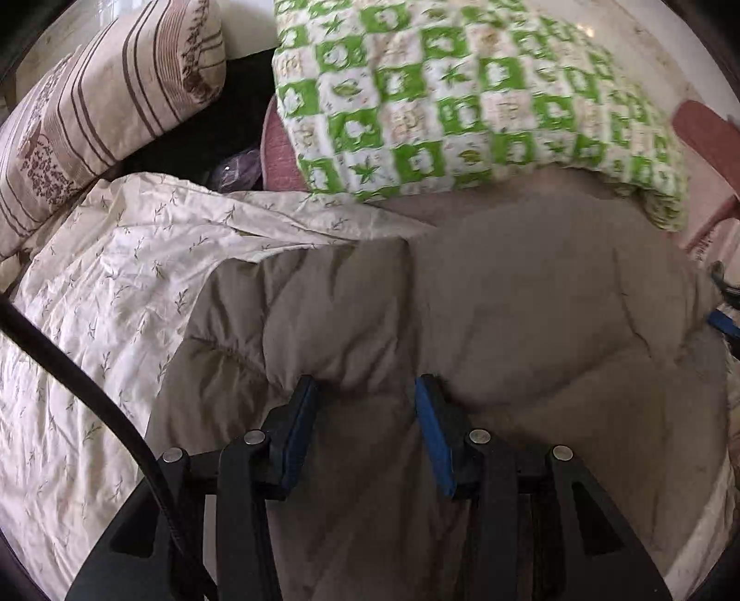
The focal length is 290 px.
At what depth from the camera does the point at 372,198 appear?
0.839ft

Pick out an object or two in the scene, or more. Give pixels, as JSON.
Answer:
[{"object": "grey quilt", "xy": [486, 324]}]

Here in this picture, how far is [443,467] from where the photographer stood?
0.229ft

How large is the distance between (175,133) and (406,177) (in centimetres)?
30.7

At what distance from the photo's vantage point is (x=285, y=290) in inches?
5.61

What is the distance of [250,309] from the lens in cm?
14.0

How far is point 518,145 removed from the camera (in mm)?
201

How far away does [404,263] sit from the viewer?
14.4 cm

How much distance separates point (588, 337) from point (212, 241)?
1.056ft

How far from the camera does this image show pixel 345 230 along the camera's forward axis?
0.283 meters

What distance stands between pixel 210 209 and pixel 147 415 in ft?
0.708

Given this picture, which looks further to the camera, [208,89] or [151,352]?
[208,89]

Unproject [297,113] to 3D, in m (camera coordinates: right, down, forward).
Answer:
(-0.064, -0.175, 0.205)

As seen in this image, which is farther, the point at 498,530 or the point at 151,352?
the point at 151,352

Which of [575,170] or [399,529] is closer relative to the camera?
[399,529]

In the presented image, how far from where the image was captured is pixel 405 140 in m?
0.212

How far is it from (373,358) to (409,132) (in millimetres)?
195

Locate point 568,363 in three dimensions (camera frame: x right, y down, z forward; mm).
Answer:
(85, 23, 98)
